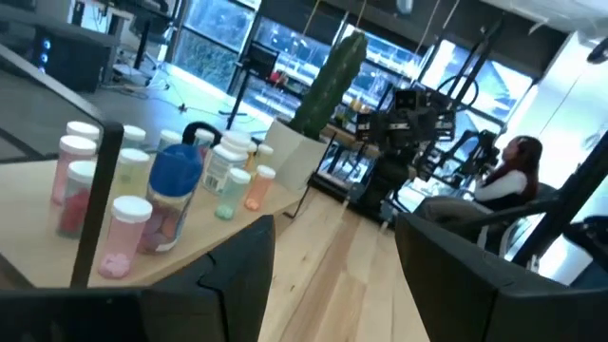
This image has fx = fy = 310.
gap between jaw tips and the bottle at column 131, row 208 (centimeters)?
17.8
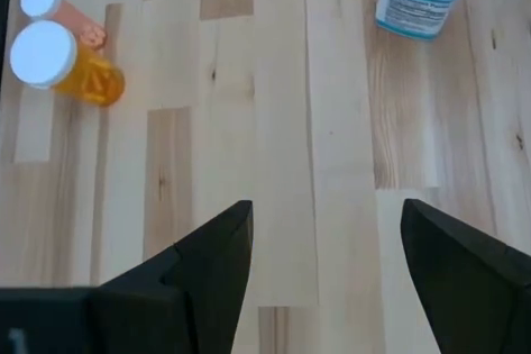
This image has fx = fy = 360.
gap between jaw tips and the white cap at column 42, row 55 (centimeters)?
24.0
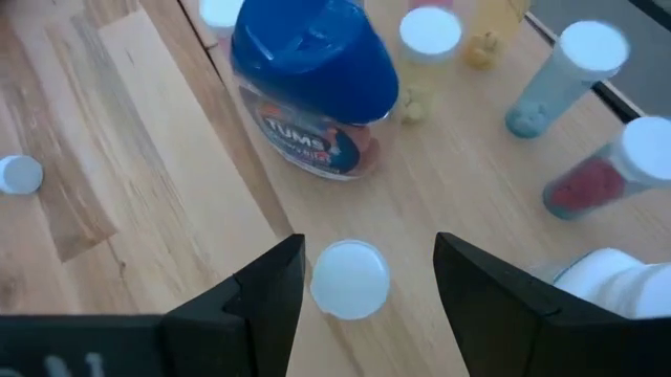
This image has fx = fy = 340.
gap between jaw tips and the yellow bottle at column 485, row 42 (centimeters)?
16.1
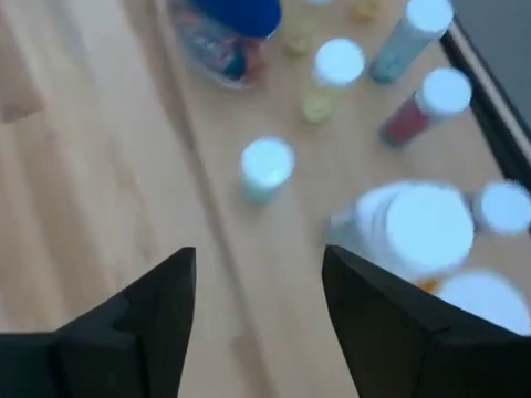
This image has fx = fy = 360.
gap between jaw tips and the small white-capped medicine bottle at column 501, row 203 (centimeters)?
17.8
